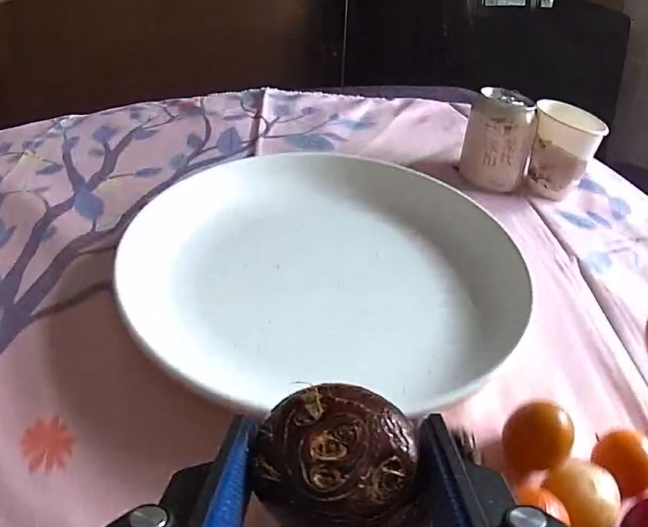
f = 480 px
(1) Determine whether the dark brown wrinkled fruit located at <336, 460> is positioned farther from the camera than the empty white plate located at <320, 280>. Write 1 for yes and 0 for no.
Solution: 0
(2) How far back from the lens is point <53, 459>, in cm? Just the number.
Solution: 19.6
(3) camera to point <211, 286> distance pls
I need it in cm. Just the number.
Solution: 29.5
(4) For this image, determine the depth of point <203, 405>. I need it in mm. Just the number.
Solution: 232
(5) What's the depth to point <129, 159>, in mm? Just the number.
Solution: 439
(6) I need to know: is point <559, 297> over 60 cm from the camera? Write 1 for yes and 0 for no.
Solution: 0
